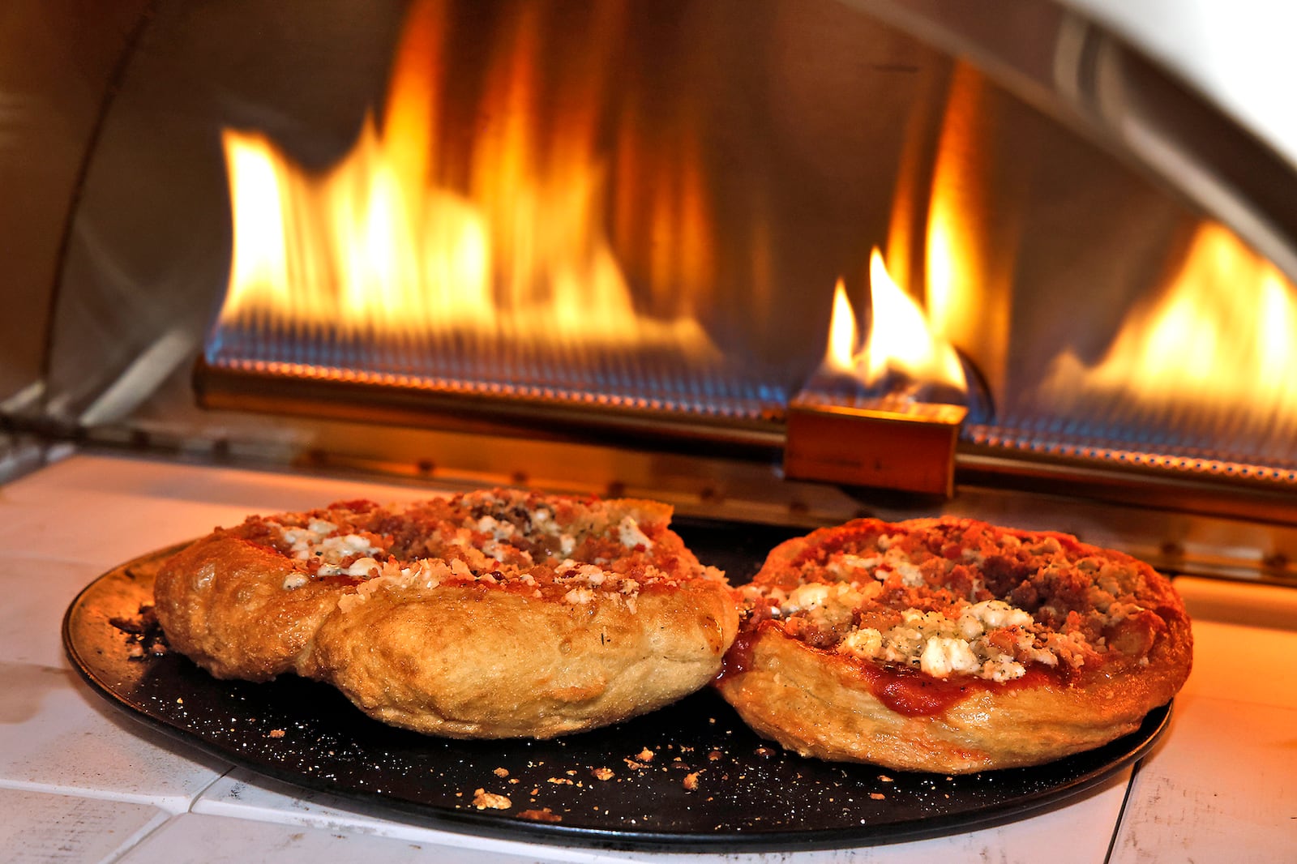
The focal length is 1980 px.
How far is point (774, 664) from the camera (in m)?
0.554
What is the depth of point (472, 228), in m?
0.784
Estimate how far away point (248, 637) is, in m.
0.560
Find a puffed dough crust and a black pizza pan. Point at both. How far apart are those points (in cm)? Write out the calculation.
Puffed dough crust: pixel (460, 611), depth ≈ 54.3 cm
Black pizza pan: pixel (562, 777), depth ≈ 53.3 cm
Difference in the image plane ≈ 5.2 cm
Depth difference = 54.3 − 53.3 = 1.0 cm
Straight-line distance = √(difference in the image plane² + depth difference²) = √(5.2² + 1.0²) = 5.3 cm
